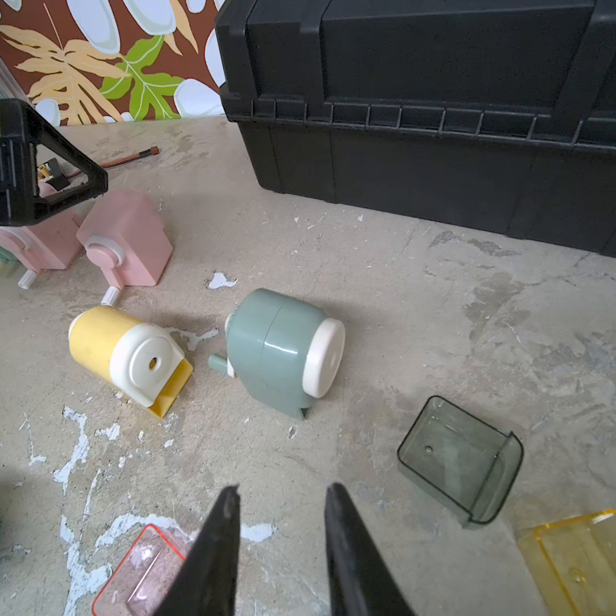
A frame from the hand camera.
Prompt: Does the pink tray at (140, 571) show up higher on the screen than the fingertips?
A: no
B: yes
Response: A

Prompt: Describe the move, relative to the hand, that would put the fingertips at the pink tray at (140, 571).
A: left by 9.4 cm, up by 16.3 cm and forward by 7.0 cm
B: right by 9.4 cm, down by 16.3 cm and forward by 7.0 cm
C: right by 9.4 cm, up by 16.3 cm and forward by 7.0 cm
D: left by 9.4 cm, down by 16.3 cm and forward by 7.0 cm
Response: D

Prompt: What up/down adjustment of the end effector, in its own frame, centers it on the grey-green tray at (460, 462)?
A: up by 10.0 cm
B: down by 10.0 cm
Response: B

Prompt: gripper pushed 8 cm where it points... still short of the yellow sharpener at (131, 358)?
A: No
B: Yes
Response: B

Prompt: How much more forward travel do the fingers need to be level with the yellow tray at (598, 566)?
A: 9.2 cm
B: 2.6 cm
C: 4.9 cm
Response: C

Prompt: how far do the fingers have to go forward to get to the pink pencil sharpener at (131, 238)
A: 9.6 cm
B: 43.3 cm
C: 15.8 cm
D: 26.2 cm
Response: D

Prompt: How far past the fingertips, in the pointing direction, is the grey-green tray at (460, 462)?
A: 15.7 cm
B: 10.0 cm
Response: B

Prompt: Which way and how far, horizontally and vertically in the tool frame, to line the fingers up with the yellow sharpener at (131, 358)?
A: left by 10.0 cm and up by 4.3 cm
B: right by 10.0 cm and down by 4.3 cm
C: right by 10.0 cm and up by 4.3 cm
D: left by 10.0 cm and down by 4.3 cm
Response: D

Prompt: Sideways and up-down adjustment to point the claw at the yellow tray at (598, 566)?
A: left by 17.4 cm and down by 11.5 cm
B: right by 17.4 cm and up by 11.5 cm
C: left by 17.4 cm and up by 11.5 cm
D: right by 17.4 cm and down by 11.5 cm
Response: D

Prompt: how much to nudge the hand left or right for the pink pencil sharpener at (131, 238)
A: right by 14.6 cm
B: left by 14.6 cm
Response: B

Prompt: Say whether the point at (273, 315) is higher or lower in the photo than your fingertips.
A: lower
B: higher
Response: B

